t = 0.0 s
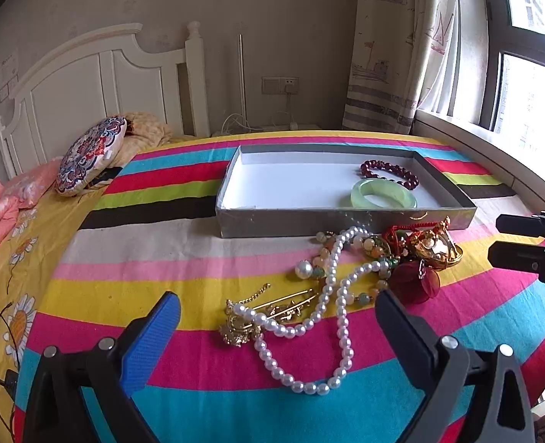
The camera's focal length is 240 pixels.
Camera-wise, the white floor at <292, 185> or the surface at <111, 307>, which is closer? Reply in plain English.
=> When the white floor at <292, 185> and the surface at <111, 307> are compared by distance to the camera, the closer is the surface at <111, 307>.
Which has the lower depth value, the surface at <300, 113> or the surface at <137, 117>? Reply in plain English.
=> Between the surface at <300, 113> and the surface at <137, 117>, the one more in the foreground is the surface at <137, 117>.
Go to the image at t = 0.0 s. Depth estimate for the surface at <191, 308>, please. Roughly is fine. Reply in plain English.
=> The range from the camera to the surface at <191, 308> is 159 mm.
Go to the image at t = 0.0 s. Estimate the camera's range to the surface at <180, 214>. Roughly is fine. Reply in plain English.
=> The distance between the lens and the surface at <180, 214> is 255 mm.
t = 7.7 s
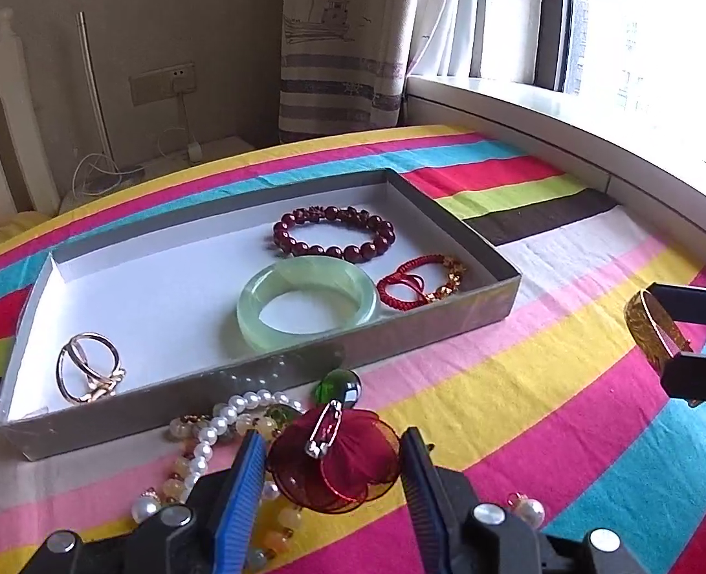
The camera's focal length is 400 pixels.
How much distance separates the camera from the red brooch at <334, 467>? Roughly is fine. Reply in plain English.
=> Relative to the camera, the red brooch at <334, 467> sits at a depth of 104 mm.
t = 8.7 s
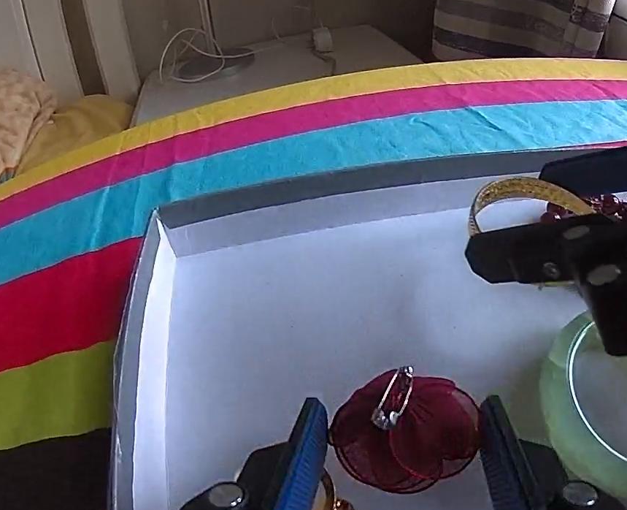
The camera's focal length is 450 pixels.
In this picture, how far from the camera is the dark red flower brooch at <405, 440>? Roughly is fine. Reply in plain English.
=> The z-distance from the camera to the dark red flower brooch at <405, 440> is 104 mm.
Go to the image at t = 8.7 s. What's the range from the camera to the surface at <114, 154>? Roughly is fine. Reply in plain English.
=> The depth of the surface at <114, 154> is 312 mm.
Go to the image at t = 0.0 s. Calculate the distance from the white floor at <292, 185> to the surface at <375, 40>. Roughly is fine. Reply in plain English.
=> The white floor at <292, 185> and the surface at <375, 40> sit about 806 mm from each other.
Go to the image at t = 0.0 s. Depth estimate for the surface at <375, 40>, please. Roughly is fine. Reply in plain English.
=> The surface at <375, 40> sits 630 mm from the camera.
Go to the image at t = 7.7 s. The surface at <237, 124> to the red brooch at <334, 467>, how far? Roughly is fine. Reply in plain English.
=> Between the surface at <237, 124> and the red brooch at <334, 467>, the distance is 1116 mm.
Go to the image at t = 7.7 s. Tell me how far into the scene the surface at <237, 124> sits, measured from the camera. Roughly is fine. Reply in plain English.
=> The distance between the lens and the surface at <237, 124> is 1040 mm.
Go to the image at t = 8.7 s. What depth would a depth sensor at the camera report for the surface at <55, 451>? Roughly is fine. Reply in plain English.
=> Measured from the camera, the surface at <55, 451> is 152 mm away.
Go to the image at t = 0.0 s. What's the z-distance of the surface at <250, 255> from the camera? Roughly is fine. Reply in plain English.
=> The z-distance from the camera to the surface at <250, 255> is 201 mm.
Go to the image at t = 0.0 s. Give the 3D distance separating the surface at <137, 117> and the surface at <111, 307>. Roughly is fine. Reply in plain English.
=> The distance separating the surface at <137, 117> and the surface at <111, 307> is roughly 1000 mm.
